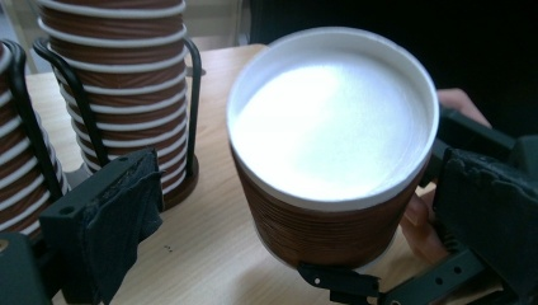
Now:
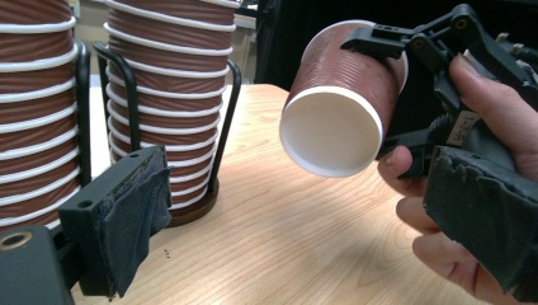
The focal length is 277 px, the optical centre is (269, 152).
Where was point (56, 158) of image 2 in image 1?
[13, 170]
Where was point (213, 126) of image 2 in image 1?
[180, 113]
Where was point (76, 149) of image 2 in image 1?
[34, 159]
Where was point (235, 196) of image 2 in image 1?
[217, 175]
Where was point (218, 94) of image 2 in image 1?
[179, 81]
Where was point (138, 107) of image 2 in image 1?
[92, 107]
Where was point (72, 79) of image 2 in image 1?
[8, 91]
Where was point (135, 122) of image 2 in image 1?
[91, 123]
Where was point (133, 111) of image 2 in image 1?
[86, 112]
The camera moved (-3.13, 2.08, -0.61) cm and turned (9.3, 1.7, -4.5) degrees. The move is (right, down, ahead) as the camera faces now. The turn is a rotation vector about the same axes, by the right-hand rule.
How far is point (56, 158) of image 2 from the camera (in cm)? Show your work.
In image 1: (13, 170)
Lens distortion: small
With the camera's turn undone = (13, 170) rotated by (-9.3, -1.7, 4.5) degrees = (-10, 195)
Shift in x = -10 - 56 = -66 px
Pixels from centre = -10 - 269 = -279 px
Depth = (focal length · move right - pixels from centre · move ahead) / shift = (277 · (-3.13) - (-279) · (-0.61)) / (-66) = (-867.01 - 170.19) / (-66) = -1037.2 / (-66) = 15.7 cm
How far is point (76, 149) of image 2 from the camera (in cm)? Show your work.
In image 1: (34, 159)
Lens distortion: small
With the camera's turn undone = (34, 159) rotated by (-9.3, -1.7, 4.5) degrees = (15, 186)
Shift in x = 15 - 76 = -61 px
Pixels from centre = 15 - 269 = -254 px
Depth = (focal length · move right - pixels from centre · move ahead) / shift = (277 · (-3.13) - (-254) · (-0.61)) / (-61) = (-867.01 - 154.94) / (-61) = -1021.95 / (-61) = 16.8 cm
